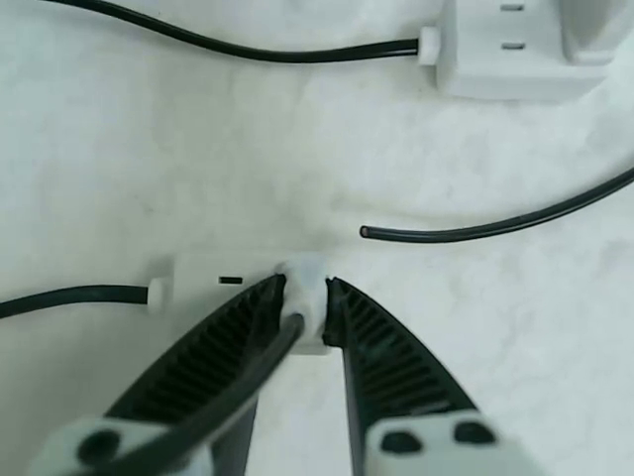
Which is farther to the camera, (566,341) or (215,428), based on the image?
(566,341)

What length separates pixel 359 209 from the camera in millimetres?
143

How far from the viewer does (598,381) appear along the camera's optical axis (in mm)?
140

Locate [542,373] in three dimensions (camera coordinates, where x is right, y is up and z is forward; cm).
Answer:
(7.2, -4.4, 14.0)

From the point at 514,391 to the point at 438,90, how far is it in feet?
0.318

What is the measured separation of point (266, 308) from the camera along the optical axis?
0.386 feet

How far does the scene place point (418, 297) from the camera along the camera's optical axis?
0.142 m

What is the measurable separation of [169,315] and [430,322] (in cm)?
8.2

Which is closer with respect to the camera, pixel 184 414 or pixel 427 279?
pixel 184 414

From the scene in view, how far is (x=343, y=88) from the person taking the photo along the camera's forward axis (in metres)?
0.143

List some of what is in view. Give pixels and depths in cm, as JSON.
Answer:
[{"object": "white outlet socket", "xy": [219, 280], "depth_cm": 14.0}, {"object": "white two-prong plug", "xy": [310, 308], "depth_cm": 12.4}]

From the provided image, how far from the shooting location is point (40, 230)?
14.4 cm

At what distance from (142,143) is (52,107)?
0.100 feet

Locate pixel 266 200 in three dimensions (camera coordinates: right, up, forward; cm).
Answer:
(-1.4, 1.0, 14.4)

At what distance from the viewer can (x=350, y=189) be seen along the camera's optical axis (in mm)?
143

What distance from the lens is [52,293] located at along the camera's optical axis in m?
0.142

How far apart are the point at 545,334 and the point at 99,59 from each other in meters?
0.165
